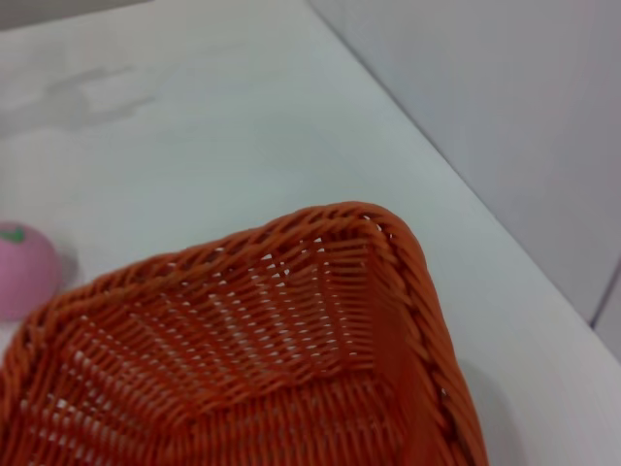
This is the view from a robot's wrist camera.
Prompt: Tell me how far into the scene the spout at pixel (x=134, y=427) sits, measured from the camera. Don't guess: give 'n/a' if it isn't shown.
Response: n/a

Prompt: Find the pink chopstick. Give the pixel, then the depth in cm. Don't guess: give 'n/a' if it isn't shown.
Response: n/a

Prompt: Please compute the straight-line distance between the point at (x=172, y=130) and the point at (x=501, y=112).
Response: Looks like 29.1 cm.

